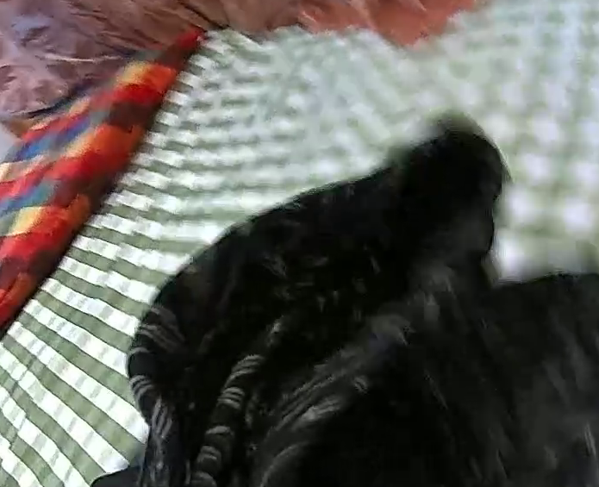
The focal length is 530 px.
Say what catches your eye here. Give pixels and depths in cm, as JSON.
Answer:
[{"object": "pants", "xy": [590, 459], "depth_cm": 14.7}, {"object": "multicoloured checked cushion", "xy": [65, 201], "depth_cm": 52.8}]

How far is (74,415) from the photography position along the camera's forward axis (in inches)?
13.66

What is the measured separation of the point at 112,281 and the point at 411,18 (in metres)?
0.336

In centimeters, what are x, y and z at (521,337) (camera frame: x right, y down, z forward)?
(8.4, 3.2, 18.4)

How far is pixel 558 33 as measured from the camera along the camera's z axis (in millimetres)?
303

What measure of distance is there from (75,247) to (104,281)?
0.106 m

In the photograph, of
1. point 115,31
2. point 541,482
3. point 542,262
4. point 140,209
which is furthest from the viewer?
point 115,31

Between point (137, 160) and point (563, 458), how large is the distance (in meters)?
0.529

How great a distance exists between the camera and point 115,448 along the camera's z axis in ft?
0.981

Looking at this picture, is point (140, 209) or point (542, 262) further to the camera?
point (140, 209)

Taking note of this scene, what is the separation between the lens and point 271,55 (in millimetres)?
532

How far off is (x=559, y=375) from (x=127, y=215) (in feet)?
1.421

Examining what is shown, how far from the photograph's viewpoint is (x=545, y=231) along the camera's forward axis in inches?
8.99

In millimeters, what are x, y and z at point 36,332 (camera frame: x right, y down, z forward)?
(-252, 83, 462)

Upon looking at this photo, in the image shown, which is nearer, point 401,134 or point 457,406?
point 457,406

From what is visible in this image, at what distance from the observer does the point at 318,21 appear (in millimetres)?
503

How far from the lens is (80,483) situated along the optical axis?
292 mm

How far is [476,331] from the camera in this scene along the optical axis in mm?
193
